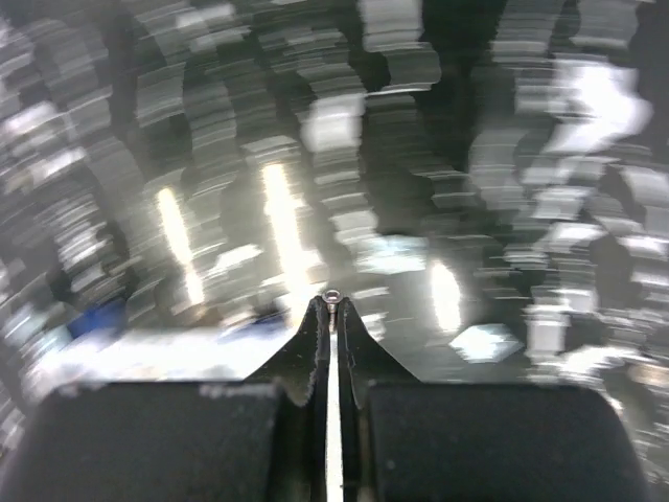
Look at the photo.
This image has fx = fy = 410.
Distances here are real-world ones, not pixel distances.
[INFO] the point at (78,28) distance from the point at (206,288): 16.5 cm
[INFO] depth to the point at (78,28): 22.6 cm
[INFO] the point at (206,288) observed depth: 27.2 cm
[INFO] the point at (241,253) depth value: 25.7 cm
